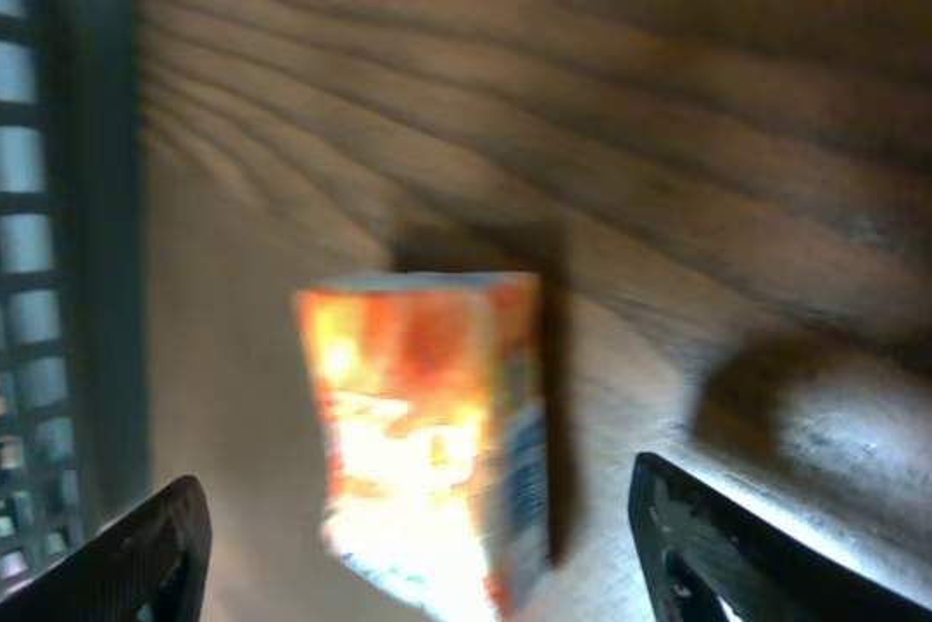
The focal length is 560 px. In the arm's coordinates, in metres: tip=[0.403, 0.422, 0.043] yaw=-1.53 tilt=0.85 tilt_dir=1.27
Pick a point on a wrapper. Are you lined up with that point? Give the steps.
Wrapper: at (420, 339)
Going straight down, the gripper lands at: (483, 474)
Error right in the picture ≈ -0.012 m
Error up in the picture ≈ 0.026 m
Picture right, in the arm's axes = (cos(yaw), sin(yaw)) = (cos(-1.53), sin(-1.53)) = (0.041, -0.999)
Picture up, in the arm's axes = (-sin(yaw), cos(yaw)) = (0.999, 0.041)
Move = error right · picture right + error up · picture up = -0.012 · (0.041, -0.999) + 0.026 · (0.999, 0.041) = (0.025, 0.013) m
Target = tip + move = (0.403, 0.422) + (0.025, 0.013) = (0.428, 0.435) m
Distance to move = √(0.025² + 0.013²) = 0.028 m
Lined up (within 0.02 m)? 0.028 ≥ 0.02, so no
